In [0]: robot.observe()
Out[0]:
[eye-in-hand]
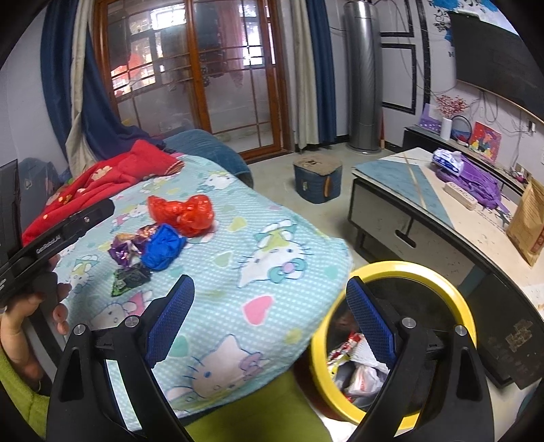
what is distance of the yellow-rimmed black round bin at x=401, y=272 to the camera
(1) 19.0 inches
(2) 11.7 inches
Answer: 2
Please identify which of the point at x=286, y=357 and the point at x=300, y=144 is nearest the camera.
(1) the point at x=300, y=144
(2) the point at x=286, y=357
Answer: 2
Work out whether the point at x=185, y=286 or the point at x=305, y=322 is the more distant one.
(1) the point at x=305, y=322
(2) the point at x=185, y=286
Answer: 1
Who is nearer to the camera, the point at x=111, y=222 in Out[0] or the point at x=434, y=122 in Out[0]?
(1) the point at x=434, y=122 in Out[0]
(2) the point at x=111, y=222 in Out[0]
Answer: 2
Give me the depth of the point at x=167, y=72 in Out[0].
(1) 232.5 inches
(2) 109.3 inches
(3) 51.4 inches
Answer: 3
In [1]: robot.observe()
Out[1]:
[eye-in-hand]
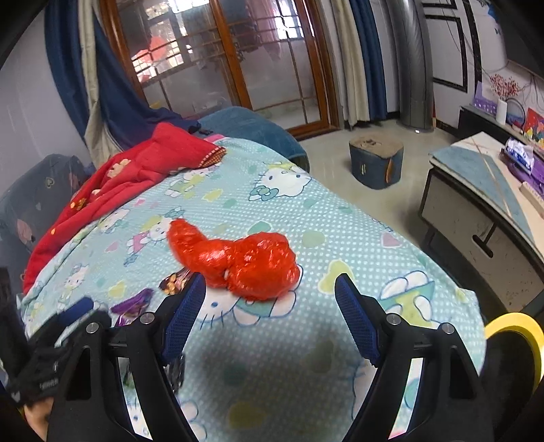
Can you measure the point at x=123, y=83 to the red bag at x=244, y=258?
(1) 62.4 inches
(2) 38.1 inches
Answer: 1
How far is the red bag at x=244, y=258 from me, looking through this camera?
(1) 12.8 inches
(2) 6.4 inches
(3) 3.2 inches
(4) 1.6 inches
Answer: 2
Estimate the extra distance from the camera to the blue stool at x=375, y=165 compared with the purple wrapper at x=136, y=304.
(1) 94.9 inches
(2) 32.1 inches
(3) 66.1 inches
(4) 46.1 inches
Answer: 2
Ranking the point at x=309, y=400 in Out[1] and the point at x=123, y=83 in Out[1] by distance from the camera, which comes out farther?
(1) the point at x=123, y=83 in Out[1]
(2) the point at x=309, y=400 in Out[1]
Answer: 1
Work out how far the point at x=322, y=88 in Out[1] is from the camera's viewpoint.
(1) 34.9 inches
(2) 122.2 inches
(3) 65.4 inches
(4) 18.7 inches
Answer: 3
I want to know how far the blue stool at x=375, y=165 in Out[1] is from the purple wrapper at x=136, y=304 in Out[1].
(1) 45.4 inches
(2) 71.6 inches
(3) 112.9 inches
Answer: 1
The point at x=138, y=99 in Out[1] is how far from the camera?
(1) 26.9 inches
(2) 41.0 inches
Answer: 2
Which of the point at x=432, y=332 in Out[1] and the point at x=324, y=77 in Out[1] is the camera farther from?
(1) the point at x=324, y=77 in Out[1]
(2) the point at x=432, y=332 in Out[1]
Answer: 1
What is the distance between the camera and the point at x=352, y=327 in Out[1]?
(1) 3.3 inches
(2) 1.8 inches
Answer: 1
